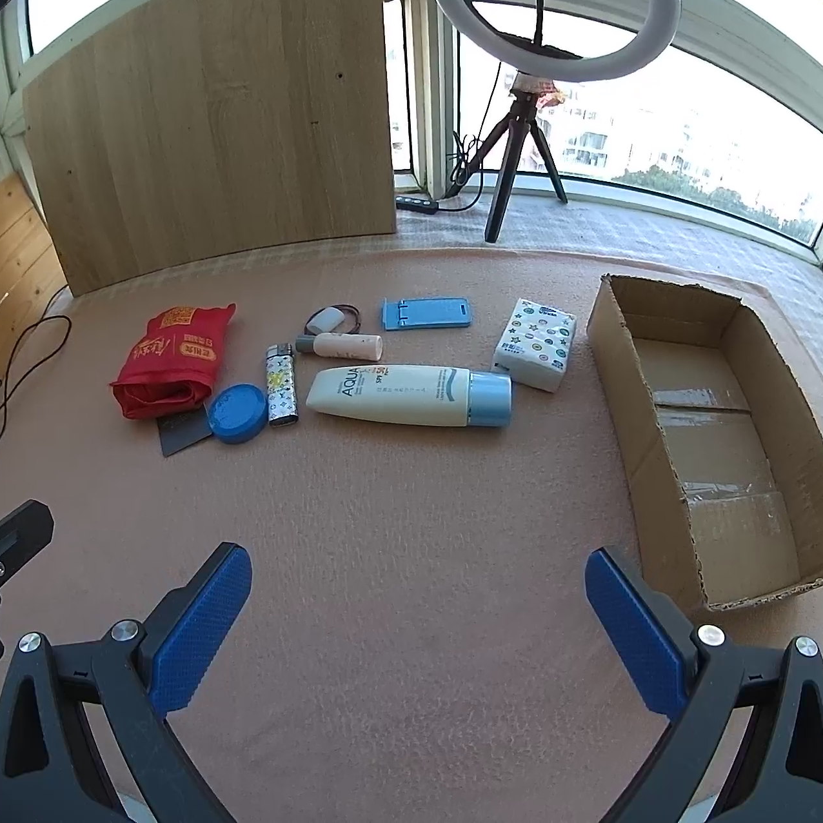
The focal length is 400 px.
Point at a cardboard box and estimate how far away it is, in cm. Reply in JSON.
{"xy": [735, 489], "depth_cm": 23.1}
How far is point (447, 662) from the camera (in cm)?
19.3
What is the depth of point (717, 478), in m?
0.238
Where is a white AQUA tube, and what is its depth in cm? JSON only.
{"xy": [438, 396], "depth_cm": 26.0}
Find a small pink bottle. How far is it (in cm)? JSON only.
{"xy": [355, 346], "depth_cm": 30.7}
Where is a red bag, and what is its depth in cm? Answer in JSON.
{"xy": [169, 373], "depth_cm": 27.8}
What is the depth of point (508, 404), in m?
0.256
